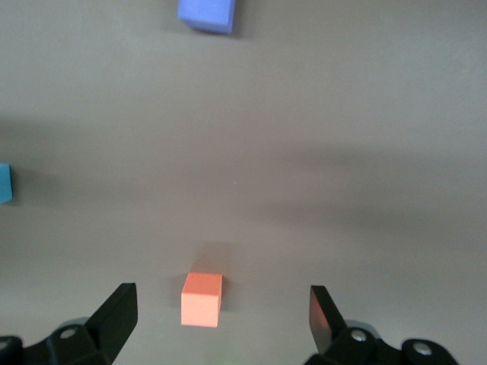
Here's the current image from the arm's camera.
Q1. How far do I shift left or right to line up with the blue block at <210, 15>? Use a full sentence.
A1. The side-to-side move that centers the gripper on the blue block at <210, 15> is 2.8 centimetres left.

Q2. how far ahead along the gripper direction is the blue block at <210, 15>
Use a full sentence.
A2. The forward distance from the fingertips along the gripper's pointing direction to the blue block at <210, 15> is 20.7 centimetres.

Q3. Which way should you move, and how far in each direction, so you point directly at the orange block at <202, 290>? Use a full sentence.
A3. The sideways and vertical offset from the gripper's axis to the orange block at <202, 290> is 5.8 centimetres left and 15.4 centimetres down.

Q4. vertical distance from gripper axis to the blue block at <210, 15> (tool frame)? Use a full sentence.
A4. The up/down offset of the blue block at <210, 15> from the tool axis, in the tool frame, is 23.4 centimetres up.

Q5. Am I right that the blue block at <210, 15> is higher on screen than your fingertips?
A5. Yes.

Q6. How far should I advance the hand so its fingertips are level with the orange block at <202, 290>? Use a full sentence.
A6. Counting only the direction the gripper points, the orange block at <202, 290> is ahead of the jaw tips by 30.6 centimetres.

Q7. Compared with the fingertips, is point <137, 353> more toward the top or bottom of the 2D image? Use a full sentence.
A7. Point <137, 353> is closer to the bottom edge than the fingertips.

